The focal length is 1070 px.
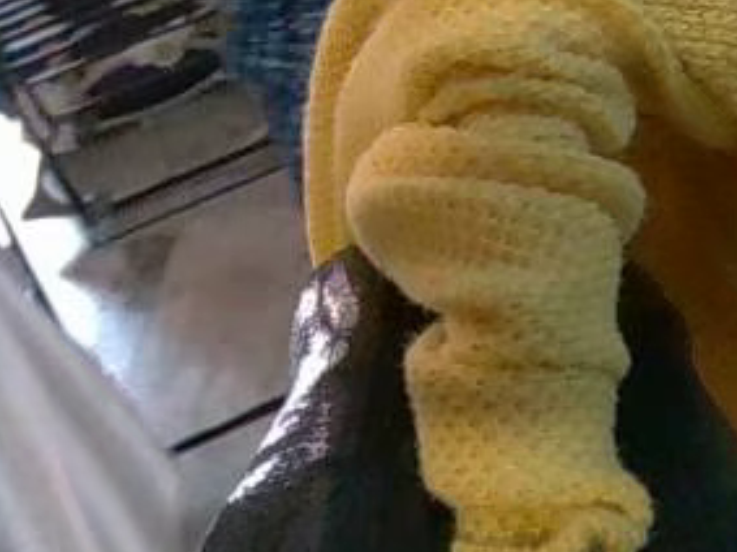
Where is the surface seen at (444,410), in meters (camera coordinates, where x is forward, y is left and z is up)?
(0.062, -0.004, -0.008)

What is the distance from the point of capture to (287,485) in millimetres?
63

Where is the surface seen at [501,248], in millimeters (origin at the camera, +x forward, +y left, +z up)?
(62, -8, 2)

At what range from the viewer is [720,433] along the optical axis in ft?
0.213

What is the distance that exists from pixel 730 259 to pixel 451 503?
3.9 centimetres

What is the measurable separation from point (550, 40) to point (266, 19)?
2.492 feet

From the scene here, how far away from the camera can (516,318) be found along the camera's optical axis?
61 millimetres

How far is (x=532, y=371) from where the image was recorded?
6.1cm

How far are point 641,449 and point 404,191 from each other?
0.021 metres

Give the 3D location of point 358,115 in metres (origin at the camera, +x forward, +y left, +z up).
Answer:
(0.073, 0.001, 0.011)

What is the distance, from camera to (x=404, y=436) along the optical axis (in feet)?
0.205

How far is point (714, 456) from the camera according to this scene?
6.3 centimetres

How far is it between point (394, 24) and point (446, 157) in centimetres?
1.3

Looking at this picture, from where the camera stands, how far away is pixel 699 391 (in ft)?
0.222

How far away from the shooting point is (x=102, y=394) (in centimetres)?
104.4

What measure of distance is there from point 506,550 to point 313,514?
0.011 m

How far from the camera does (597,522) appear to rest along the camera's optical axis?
5.7 centimetres
